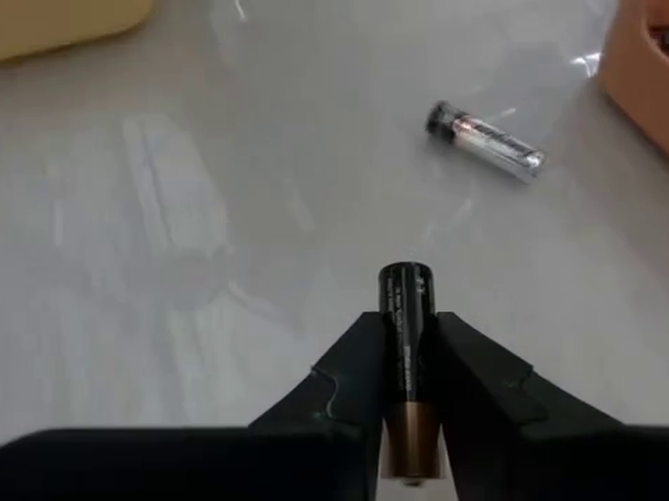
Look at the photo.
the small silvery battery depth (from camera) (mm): 192
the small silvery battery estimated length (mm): 52
